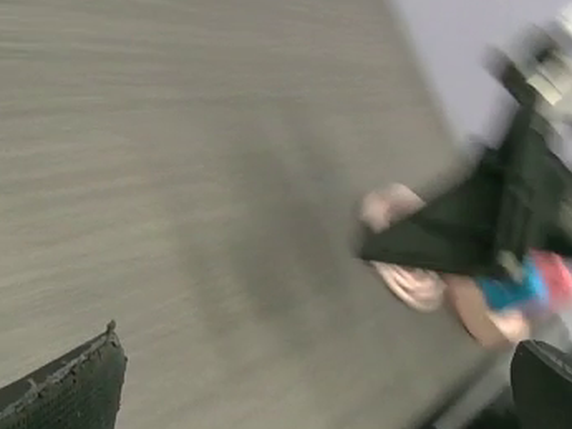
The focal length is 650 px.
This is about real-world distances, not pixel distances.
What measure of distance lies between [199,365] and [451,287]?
0.33 metres

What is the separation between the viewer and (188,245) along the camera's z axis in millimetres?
408

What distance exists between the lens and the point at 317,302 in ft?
1.55

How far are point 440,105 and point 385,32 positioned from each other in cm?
11.3

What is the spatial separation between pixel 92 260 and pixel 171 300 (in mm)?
51

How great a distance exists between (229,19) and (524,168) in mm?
313

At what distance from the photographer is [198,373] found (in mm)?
368

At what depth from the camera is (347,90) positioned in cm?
65.8

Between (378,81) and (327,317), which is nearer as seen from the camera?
(327,317)

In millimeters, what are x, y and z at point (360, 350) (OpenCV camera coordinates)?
(56, 102, 481)

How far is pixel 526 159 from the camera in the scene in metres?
0.34

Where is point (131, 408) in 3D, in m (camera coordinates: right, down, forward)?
(-0.078, 0.098, 0.328)

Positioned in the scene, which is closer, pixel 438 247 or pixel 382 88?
pixel 438 247

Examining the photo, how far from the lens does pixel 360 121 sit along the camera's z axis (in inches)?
25.48

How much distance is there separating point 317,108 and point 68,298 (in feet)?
1.08

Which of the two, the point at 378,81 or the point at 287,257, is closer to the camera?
the point at 287,257

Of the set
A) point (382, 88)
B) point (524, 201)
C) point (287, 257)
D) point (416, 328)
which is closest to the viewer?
point (524, 201)

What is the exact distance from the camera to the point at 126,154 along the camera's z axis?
16.06 inches

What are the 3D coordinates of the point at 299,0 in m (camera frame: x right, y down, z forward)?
(0.014, -0.212, 0.670)

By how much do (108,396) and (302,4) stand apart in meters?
0.59

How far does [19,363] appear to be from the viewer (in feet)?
0.98

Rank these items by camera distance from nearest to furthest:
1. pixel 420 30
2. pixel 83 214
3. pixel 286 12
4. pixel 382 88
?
1. pixel 83 214
2. pixel 286 12
3. pixel 382 88
4. pixel 420 30

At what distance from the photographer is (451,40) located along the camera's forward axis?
80.3cm
